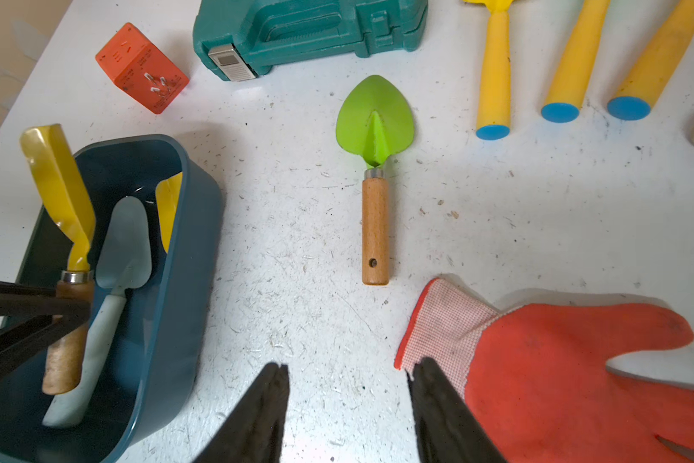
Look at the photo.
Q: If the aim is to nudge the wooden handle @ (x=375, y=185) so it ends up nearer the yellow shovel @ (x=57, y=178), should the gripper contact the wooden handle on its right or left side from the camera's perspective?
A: Right
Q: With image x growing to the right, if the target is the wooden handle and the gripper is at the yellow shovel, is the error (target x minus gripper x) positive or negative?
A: Positive
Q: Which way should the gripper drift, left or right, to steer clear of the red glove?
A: Left
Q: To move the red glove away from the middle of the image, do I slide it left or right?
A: Right
